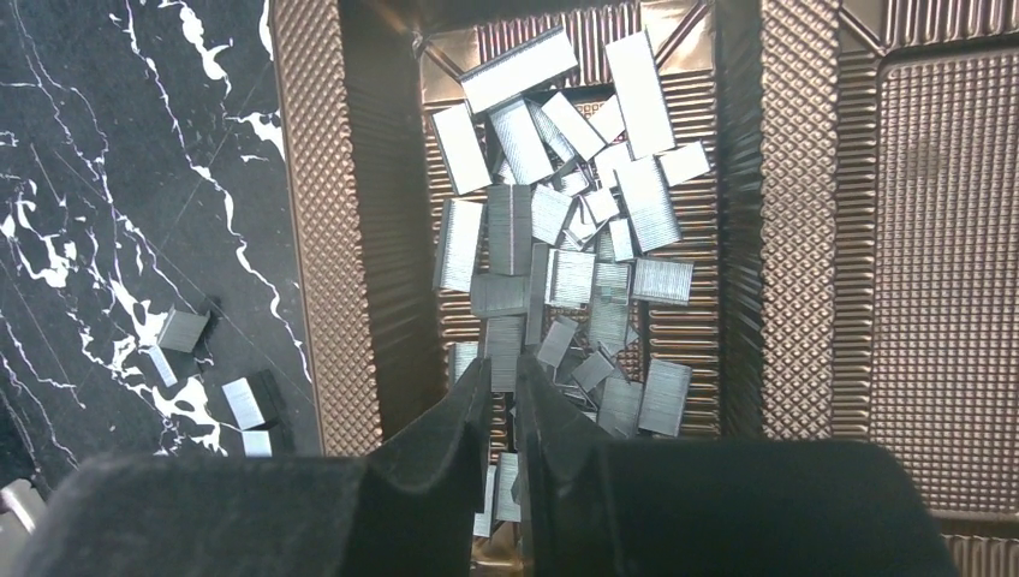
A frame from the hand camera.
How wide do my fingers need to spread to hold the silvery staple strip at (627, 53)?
About 12 millimetres.

